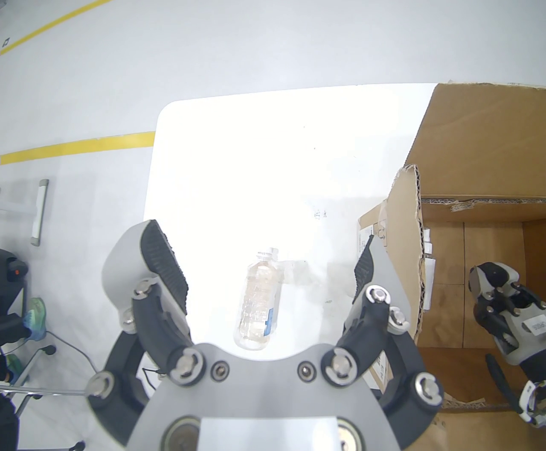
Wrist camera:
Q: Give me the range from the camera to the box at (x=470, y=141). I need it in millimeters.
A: 165 mm
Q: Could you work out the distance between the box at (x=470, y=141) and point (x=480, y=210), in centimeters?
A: 15.3 cm
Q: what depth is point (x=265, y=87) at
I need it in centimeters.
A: 112.5 cm
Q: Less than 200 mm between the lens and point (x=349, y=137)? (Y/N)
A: N
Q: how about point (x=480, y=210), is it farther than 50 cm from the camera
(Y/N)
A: N
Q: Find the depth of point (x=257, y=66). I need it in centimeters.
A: 114.8 cm
